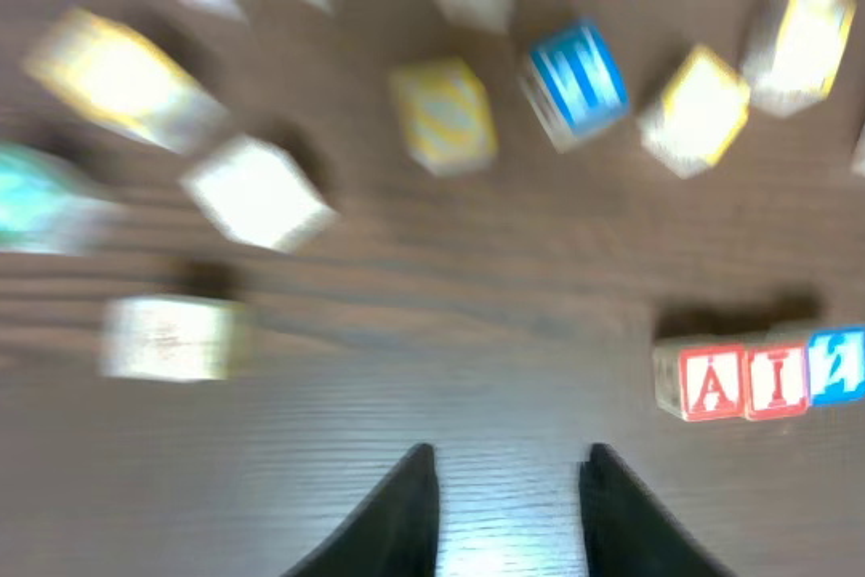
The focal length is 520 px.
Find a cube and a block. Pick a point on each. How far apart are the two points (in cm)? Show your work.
Cube: at (801, 26), depth ≈ 22.2 cm
Block: at (574, 87), depth ≈ 21.0 cm
Offset across the image ≈ 10.5 cm
Depth offset = 22.2 - 21.0 = 1.2 cm
Total distance = √(offset across the image² + depth offset²) = √(10.5² + 1.2²) = 10.6 cm
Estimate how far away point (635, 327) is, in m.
0.25
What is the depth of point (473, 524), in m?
0.24
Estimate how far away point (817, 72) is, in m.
0.23
